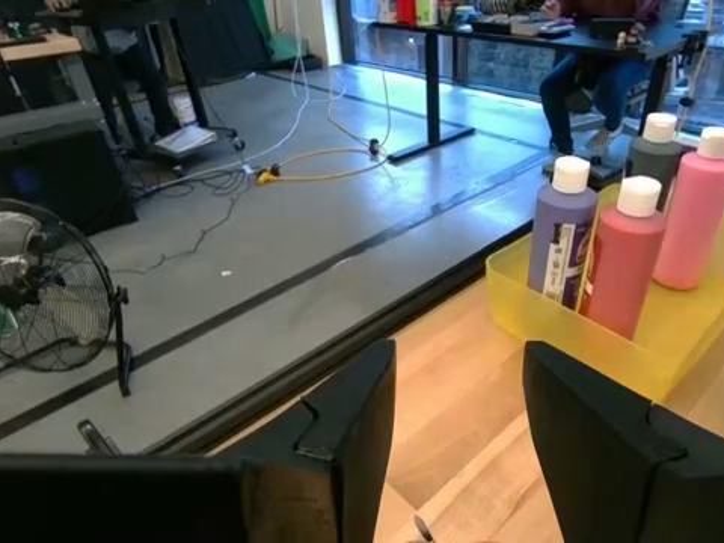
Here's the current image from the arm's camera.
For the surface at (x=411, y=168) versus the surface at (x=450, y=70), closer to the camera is the surface at (x=411, y=168).
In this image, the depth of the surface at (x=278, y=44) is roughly 5.1 metres.
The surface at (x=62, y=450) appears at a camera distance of 1.5 metres.
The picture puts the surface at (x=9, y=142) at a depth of 2.2 metres.
